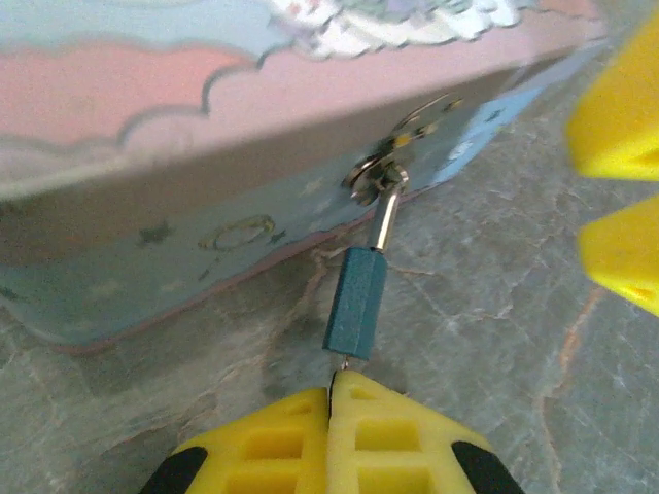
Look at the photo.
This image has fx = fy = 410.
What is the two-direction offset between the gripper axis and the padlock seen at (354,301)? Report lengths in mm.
To line the gripper up with the padlock seen at (354,301) in its own frame, it should move 6 mm right and 21 mm up.
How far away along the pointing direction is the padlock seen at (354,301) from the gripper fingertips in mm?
9 mm ahead.
